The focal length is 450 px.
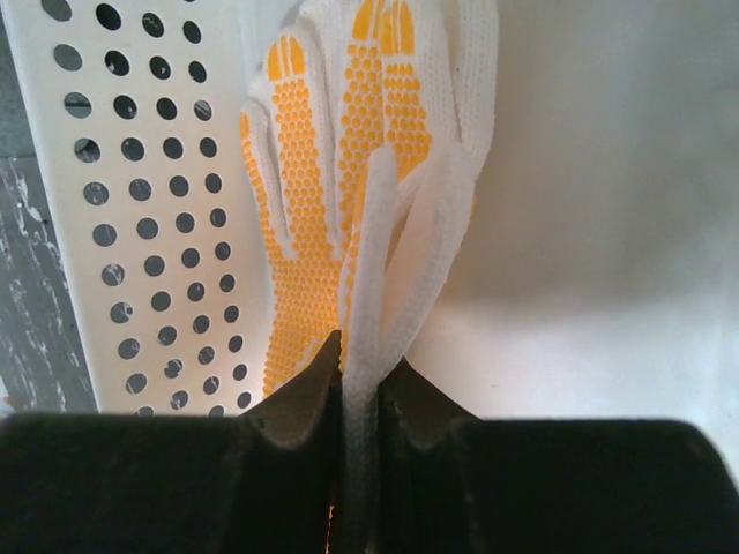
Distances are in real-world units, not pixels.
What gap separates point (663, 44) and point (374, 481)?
121 mm

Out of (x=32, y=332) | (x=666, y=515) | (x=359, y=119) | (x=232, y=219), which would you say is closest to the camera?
(x=666, y=515)

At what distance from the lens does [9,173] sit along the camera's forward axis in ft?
1.367

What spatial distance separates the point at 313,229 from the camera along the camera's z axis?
17.1cm

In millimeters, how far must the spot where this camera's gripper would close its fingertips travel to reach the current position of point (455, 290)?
37

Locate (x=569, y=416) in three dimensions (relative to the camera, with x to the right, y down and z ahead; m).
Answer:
(0.064, 0.043, 0.143)

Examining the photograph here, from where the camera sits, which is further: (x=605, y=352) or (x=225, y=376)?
(x=225, y=376)

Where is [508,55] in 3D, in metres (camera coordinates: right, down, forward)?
(0.039, -0.064, 0.127)

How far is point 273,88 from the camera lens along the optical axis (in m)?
0.166

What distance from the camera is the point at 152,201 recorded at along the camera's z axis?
175mm

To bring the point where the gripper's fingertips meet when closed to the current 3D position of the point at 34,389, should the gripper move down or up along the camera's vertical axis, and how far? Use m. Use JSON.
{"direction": "down", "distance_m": 0.114}

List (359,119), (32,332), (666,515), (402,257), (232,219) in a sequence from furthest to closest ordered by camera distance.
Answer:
(32,332)
(232,219)
(359,119)
(402,257)
(666,515)

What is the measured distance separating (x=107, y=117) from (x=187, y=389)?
0.369ft

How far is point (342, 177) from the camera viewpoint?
156 mm

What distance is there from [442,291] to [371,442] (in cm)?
7.5

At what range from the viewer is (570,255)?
130 millimetres

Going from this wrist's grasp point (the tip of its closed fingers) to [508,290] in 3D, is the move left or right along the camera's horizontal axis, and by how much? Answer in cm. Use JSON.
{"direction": "right", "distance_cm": 4.7}

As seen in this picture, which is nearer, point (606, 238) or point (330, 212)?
point (606, 238)

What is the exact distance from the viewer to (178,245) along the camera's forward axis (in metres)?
0.185

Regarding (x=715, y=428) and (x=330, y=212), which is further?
(x=330, y=212)

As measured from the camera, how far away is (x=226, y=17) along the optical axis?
184mm

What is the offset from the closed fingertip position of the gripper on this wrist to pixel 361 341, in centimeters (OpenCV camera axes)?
(0.1, -0.6, -4.8)

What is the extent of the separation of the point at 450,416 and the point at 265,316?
15.8 centimetres

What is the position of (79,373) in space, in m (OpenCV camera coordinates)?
(-0.284, 0.089, 0.437)

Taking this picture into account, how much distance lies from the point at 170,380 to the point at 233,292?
0.151ft

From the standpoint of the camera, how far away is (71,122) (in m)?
0.151
